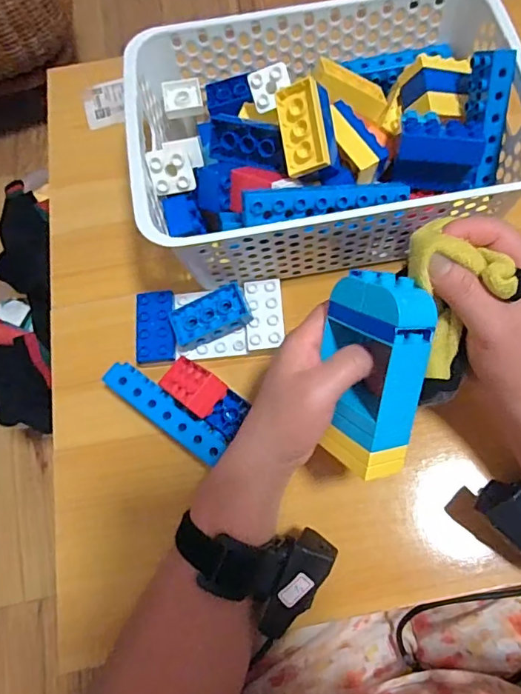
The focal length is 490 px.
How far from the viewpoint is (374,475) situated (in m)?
0.289

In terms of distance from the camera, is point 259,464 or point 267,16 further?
point 267,16

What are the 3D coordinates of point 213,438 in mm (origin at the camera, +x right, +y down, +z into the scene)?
(-35, 72, 385)

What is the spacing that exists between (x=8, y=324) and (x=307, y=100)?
51.2cm

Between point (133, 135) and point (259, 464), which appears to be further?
point (133, 135)

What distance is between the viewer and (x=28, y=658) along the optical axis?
836mm

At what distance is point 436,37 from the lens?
0.433 meters

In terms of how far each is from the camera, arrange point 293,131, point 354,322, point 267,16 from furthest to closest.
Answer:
1. point 267,16
2. point 293,131
3. point 354,322

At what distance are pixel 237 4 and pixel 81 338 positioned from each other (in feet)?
4.196

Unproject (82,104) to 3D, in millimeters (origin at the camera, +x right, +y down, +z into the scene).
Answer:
(-191, -264, 556)

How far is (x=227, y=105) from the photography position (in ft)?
1.502

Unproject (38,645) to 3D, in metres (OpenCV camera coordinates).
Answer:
(-0.370, 0.502, 0.848)

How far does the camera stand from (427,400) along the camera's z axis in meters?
0.332

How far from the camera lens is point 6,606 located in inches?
34.01

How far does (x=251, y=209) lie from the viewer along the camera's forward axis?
0.349m

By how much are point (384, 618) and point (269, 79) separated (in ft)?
1.485

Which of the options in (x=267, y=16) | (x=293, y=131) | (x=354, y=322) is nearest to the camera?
(x=354, y=322)

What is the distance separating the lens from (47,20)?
3.197 ft

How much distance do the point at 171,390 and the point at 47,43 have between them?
3.000 ft

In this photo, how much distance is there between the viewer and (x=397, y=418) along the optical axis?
0.930 feet

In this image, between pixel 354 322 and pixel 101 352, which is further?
pixel 101 352

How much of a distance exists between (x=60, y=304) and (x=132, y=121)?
0.179 meters

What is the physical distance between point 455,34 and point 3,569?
1016 mm
